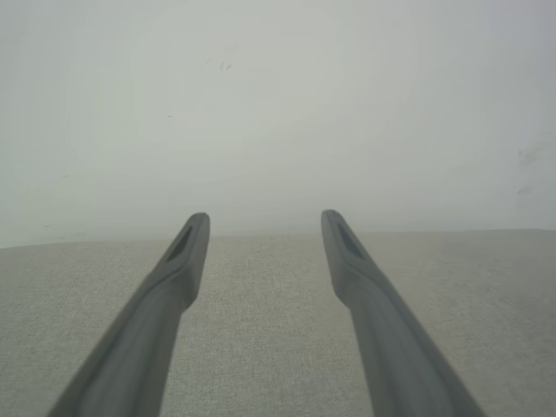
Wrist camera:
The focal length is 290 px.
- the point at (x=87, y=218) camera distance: 58.3cm
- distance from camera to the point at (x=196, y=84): 50.8cm
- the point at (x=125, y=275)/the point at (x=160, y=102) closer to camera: the point at (x=125, y=275)
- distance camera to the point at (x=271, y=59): 50.8cm
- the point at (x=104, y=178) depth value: 55.5cm
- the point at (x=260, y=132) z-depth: 55.8cm
